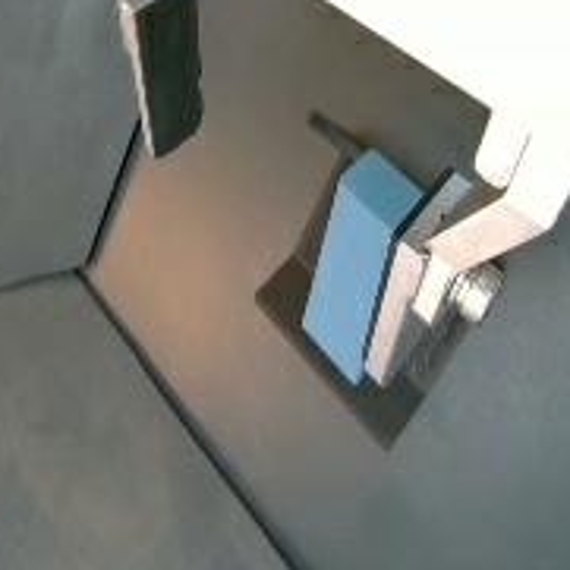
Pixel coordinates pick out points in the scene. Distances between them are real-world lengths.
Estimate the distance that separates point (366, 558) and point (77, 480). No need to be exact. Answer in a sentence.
I get 235 mm.

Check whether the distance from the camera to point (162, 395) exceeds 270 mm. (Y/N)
Y.

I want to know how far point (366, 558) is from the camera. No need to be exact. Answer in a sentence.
It's 358 mm away.

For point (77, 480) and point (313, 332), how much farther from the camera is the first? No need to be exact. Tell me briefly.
57 mm farther.

